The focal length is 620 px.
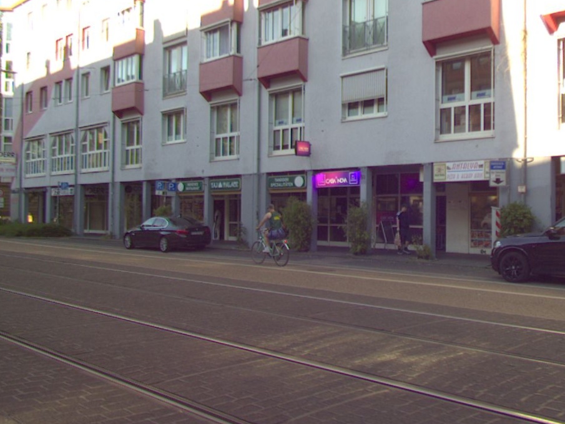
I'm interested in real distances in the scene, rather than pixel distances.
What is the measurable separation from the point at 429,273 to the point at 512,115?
17.7 ft

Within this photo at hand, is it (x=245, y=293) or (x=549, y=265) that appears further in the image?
(x=245, y=293)

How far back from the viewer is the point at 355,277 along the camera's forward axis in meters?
20.1

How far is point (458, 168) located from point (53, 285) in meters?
11.6

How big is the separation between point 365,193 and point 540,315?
36.0 feet

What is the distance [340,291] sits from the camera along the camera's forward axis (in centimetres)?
1602

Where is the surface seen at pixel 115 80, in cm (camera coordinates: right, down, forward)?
(-883, -692, 3519)

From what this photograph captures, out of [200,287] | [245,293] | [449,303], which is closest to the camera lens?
[449,303]

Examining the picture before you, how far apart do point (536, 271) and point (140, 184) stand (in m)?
24.0

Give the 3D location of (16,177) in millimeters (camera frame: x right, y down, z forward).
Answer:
(-18269, -2395, 46810)

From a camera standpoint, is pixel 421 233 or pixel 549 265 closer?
pixel 549 265

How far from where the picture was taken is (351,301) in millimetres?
13356

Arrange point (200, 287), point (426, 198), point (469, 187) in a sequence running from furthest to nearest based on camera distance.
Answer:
point (426, 198) → point (469, 187) → point (200, 287)

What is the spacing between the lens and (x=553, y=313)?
11548 mm

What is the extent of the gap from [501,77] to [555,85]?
1.74 metres

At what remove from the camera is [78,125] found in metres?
39.5

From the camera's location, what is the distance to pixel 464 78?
65.9ft

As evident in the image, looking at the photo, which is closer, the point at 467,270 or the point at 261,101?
the point at 467,270

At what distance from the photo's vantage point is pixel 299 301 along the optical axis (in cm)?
1341

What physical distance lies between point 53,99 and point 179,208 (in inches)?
640

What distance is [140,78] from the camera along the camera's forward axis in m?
34.1

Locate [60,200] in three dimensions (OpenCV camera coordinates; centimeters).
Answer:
(-1290, -69, 3923)

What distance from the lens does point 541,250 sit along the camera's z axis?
13.8 metres
